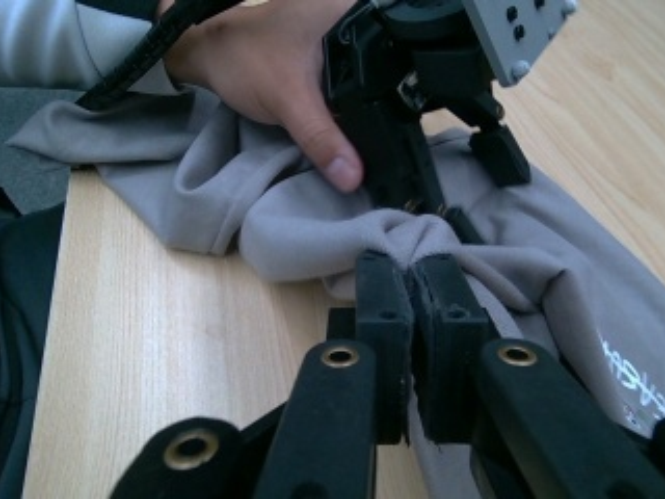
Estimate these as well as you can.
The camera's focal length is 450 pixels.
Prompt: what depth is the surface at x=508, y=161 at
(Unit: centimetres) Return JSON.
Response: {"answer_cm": 24.6}

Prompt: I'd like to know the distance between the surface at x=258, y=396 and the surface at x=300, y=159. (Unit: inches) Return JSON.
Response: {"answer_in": 4.7}

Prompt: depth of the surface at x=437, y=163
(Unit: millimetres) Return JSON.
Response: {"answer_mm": 255}

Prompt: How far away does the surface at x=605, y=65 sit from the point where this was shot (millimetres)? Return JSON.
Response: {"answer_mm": 373}

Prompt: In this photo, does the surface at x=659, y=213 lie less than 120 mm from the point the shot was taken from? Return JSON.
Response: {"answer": false}

